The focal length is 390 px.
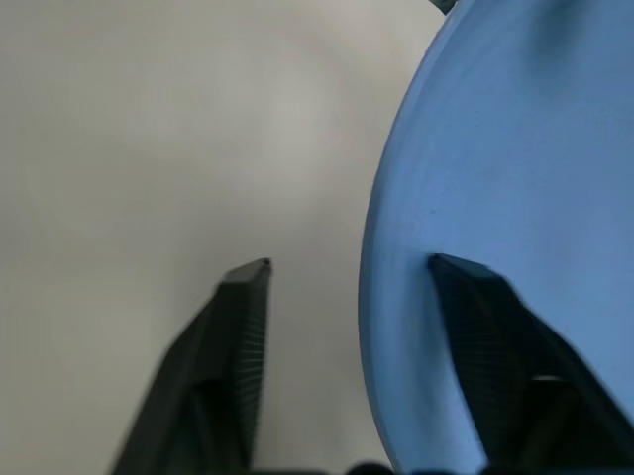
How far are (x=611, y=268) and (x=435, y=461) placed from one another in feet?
0.281

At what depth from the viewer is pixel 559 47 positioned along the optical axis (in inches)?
4.33

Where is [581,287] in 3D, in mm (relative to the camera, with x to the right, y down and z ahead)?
(86, 16, 123)

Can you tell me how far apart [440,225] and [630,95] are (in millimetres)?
77

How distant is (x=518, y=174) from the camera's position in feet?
0.370

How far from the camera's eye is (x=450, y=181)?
0.340ft

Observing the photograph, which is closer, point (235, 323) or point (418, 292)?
point (235, 323)

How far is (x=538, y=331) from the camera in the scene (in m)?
0.071

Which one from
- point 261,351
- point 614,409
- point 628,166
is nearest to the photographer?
point 614,409

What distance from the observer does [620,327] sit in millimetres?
126

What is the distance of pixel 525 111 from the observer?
0.110 metres

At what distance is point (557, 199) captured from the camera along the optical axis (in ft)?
0.388

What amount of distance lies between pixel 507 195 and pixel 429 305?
4.1 centimetres

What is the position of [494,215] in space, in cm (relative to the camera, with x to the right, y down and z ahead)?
(5.3, -0.7, 11.2)

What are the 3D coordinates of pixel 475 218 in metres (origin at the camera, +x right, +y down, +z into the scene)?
(0.046, -0.006, 0.109)

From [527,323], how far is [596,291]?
2.91 inches

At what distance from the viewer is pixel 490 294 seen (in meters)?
0.077

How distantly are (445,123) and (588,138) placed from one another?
0.054m

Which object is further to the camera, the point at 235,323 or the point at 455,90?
the point at 455,90

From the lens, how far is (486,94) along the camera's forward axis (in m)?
0.104

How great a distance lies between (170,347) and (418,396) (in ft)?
0.196

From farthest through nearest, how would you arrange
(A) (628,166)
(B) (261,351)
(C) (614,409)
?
1. (A) (628,166)
2. (B) (261,351)
3. (C) (614,409)
